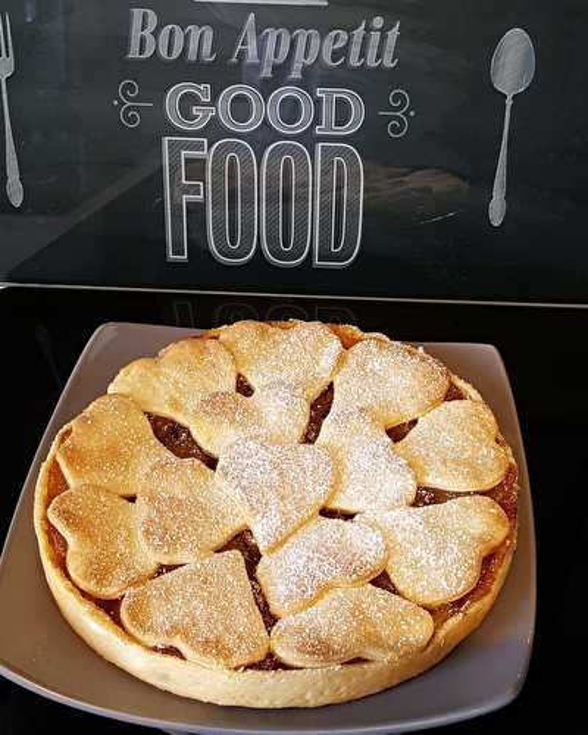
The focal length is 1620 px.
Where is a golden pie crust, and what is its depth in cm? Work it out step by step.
Location: (277, 515)
Edges: (38, 537), (515, 497)
Size in pixels = sqrt((515 - 38)**2 + (537 - 497)**2) = 479 px
True size ~ 26.0 cm
Distance from the camera = focal length * true size / size in pixels = 1620 * 26.0 / 479 = 87.9 cm
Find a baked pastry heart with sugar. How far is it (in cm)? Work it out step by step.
Location: (352, 629)
Edges: (271, 638), (431, 619)
Size in pixels = sqrt((431 - 271)**2 + (638 - 619)**2) = 161 px
True size ~ 8.2 cm
Distance from the camera = focal length * true size / size in pixels = 1620 * 8.2 / 161 = 82.5 cm
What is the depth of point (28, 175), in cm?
112.9
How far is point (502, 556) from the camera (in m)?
0.867
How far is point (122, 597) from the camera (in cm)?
84.4
